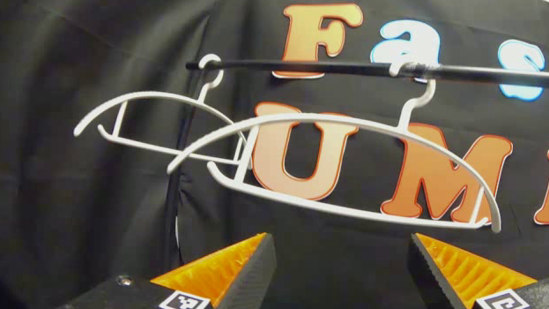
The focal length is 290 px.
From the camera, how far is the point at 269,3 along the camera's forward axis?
0.821m

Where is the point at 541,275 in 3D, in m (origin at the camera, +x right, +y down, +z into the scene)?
(0.804, 0.541, 0.538)

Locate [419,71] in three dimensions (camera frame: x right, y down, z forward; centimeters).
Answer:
(14.0, -9.0, 23.5)

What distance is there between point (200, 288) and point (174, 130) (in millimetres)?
847

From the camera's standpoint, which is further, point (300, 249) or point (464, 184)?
point (300, 249)

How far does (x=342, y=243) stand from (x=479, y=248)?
0.410 metres

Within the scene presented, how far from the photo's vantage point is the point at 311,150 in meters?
0.761

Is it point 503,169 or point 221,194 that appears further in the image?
point 221,194

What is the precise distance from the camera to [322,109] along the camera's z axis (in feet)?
2.449

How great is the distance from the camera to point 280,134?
0.781m

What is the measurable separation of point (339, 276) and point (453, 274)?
77.0cm

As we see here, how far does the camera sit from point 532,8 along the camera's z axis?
0.541 m

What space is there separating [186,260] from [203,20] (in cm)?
93.8

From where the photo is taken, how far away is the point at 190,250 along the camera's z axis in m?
0.901

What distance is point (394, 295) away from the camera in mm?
716

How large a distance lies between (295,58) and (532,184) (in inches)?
33.43

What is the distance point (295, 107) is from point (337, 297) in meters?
0.672

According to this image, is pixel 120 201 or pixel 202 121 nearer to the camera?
pixel 120 201

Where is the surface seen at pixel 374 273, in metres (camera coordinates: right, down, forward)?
(0.263, 0.412, 0.733)

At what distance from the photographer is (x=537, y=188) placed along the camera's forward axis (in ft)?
1.837

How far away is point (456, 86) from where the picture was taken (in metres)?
0.643
